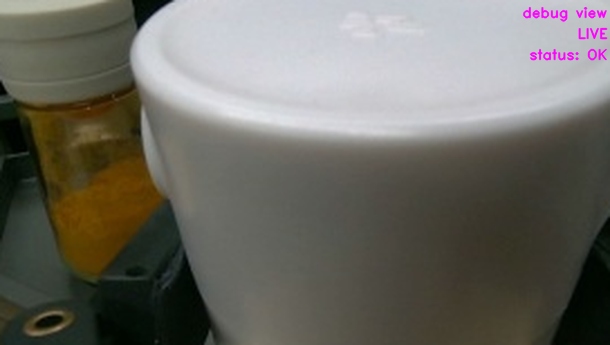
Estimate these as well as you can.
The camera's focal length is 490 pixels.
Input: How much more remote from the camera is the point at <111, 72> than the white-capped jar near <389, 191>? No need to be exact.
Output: 6 inches.
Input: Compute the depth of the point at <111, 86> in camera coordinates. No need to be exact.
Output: 7 inches.
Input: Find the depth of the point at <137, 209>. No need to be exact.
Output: 9 inches.
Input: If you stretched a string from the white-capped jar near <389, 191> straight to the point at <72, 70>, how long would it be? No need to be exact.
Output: 7 inches.
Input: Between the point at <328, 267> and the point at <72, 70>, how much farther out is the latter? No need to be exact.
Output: 5 inches.
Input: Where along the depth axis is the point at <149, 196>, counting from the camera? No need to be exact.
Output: 9 inches.
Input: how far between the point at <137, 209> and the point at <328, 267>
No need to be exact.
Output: 7 inches.
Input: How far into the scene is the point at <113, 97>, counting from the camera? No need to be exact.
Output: 8 inches.
